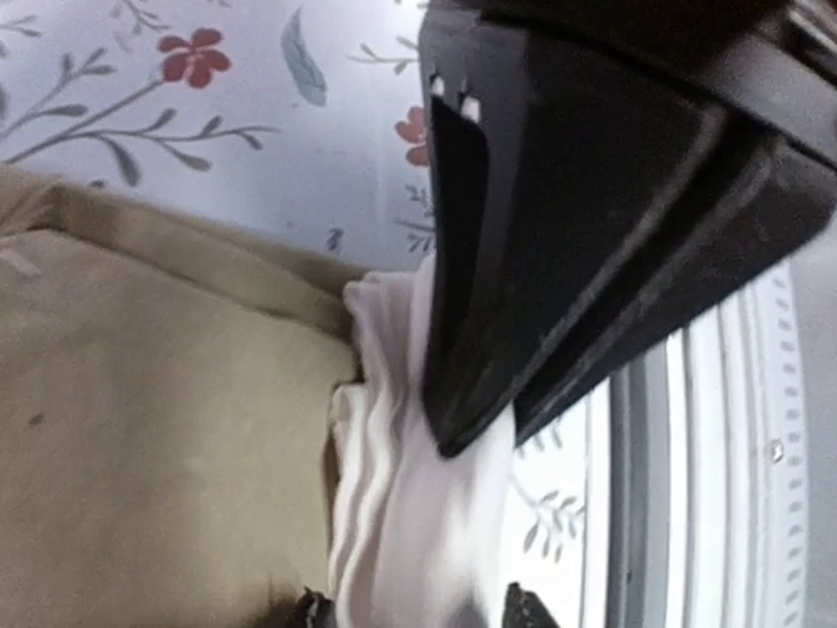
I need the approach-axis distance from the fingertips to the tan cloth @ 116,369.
0.6 inches
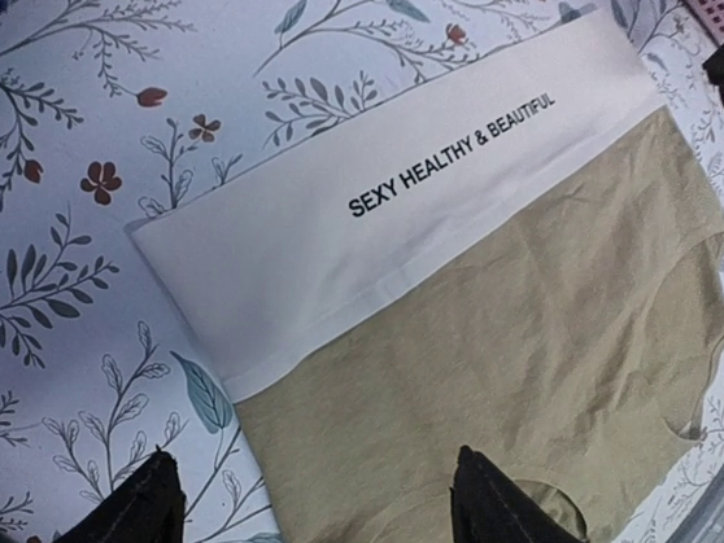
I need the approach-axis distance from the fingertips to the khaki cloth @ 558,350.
3.5 inches
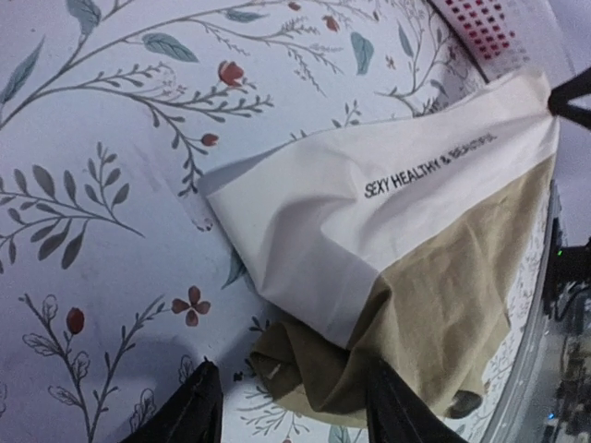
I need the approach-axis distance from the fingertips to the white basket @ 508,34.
8.0 inches
